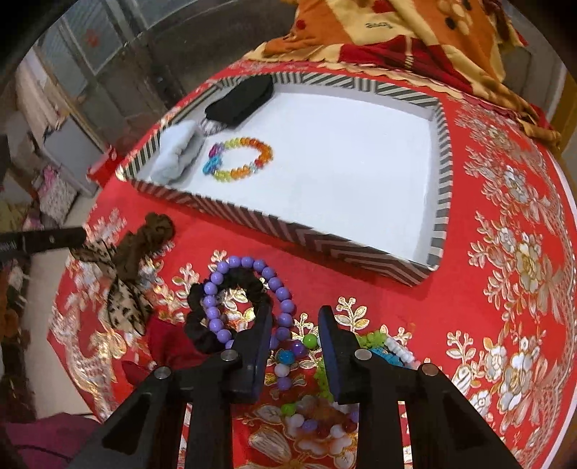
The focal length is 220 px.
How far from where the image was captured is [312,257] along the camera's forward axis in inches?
6.27

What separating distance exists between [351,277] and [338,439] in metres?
0.113

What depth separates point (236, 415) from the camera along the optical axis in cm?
12.2

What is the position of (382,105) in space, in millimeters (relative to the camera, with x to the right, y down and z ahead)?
(116, -192, 218)

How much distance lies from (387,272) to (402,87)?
0.740 ft

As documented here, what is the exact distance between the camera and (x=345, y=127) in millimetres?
208

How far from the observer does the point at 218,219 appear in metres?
0.187

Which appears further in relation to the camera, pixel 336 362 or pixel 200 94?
pixel 200 94

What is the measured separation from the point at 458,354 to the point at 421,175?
6.06 inches

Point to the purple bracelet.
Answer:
(249, 299)

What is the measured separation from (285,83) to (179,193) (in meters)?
0.225

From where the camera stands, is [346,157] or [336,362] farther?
[346,157]

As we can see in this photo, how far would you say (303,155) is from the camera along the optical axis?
19.8 cm

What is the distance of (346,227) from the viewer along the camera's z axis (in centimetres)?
16.2

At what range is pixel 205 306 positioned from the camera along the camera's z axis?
13.9 centimetres

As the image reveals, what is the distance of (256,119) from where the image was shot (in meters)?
0.240

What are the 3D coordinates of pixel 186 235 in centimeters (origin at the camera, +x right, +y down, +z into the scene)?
(-9.5, -1.9, 18.7)

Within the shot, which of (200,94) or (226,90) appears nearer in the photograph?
(200,94)
